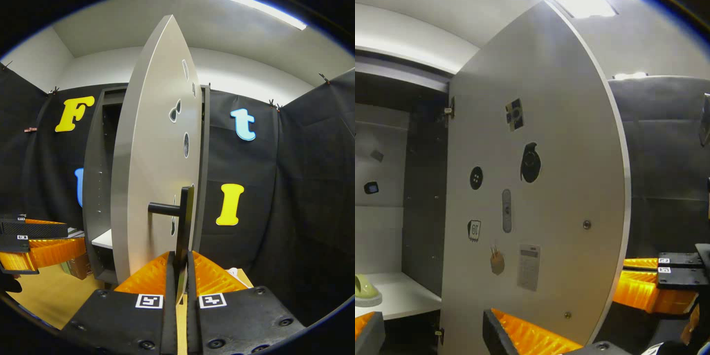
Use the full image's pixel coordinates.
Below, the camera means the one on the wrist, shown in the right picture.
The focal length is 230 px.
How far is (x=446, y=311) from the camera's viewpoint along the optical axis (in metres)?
0.363

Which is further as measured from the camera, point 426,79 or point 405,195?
point 405,195

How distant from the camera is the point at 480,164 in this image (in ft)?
1.222

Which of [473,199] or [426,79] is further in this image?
[426,79]

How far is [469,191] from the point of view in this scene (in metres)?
0.380

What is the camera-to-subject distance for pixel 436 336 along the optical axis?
1.235ft

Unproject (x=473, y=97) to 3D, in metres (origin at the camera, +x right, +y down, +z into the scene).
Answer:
(-0.101, -0.182, 0.405)

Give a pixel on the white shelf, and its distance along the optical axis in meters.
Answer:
(405, 295), 0.383 meters

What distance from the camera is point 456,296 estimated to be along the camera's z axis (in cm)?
35.4

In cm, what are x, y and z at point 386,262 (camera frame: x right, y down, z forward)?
(-43.0, 29.6, 51.9)

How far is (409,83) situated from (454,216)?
362mm

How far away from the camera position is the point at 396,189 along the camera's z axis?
588 mm

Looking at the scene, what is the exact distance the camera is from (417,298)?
1.250 feet

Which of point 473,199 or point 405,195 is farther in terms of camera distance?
point 405,195

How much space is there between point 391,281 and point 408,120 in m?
0.599

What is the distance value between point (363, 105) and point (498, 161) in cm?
54.5

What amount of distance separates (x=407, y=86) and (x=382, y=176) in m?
0.331

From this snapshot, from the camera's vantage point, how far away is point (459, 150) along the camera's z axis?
416 millimetres
